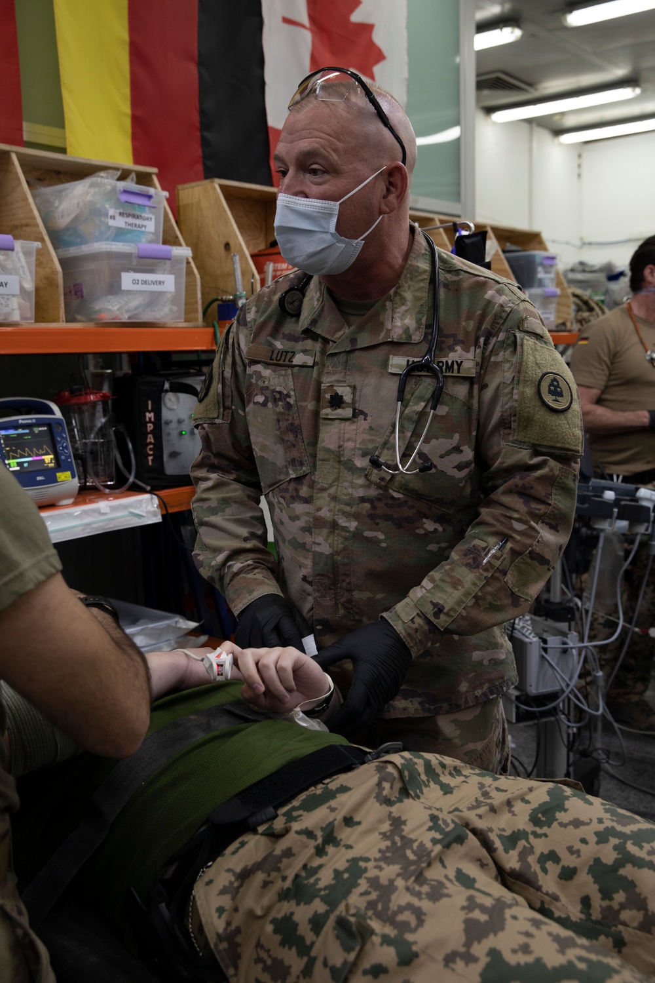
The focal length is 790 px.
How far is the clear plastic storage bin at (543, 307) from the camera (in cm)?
466.8
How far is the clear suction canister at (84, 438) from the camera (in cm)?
266.8
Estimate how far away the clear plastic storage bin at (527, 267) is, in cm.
469.1
